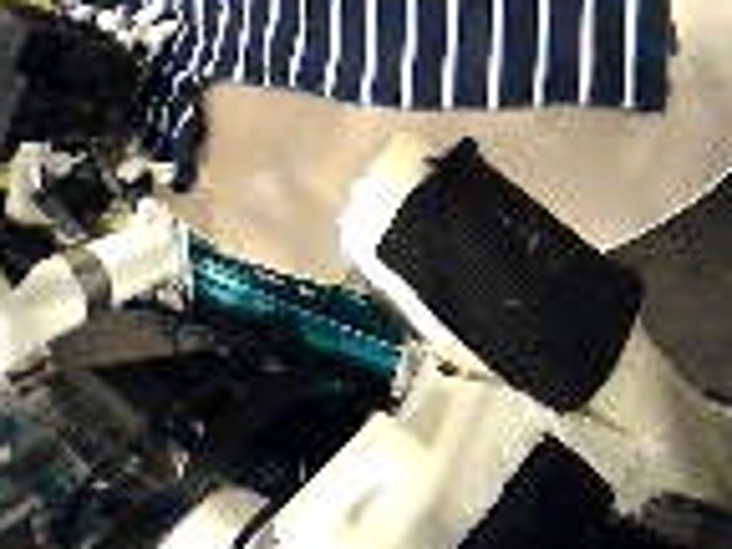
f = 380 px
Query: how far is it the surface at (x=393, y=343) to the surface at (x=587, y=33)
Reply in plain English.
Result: Straight-line distance, the surface at (x=393, y=343) to the surface at (x=587, y=33): 34.3 cm.
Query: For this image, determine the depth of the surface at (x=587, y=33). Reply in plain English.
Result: The picture puts the surface at (x=587, y=33) at a depth of 19.0 cm.
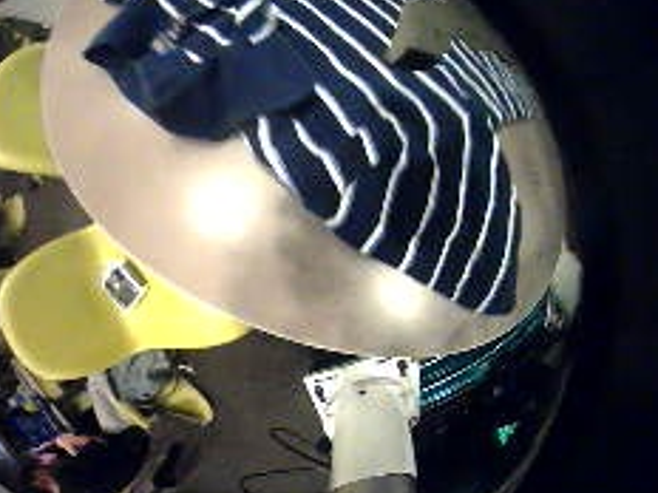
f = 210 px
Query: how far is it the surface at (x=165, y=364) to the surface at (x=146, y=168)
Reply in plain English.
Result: Straight-line distance, the surface at (x=165, y=364) to the surface at (x=146, y=168): 116.4 cm.
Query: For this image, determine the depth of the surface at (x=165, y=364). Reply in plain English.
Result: The picture puts the surface at (x=165, y=364) at a depth of 78.3 cm.
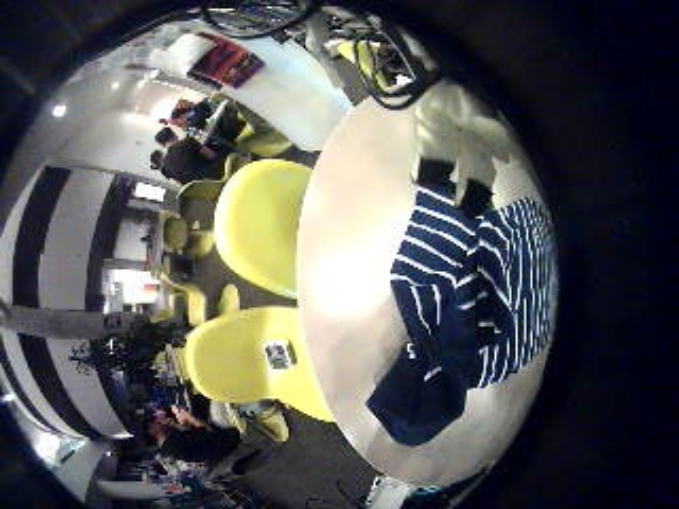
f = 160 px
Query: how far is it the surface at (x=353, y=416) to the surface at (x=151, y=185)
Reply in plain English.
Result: Straight-line distance, the surface at (x=353, y=416) to the surface at (x=151, y=185): 531.0 cm.
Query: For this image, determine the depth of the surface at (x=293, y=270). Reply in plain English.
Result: The picture puts the surface at (x=293, y=270) at a depth of 48.3 cm.
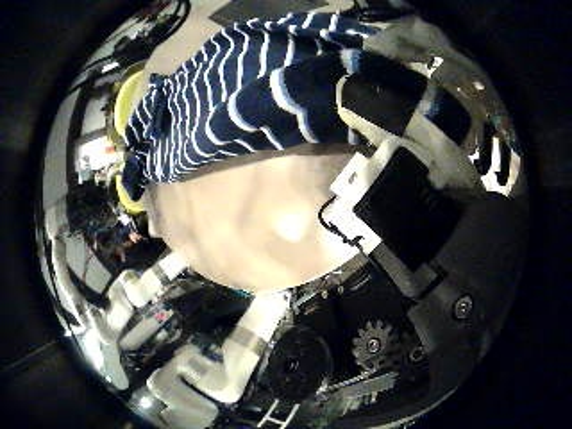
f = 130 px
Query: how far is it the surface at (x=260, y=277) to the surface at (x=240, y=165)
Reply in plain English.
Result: Straight-line distance, the surface at (x=260, y=277) to the surface at (x=240, y=165): 19.8 cm.
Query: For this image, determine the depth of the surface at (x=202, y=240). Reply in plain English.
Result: The picture puts the surface at (x=202, y=240) at a depth of 26.9 cm.
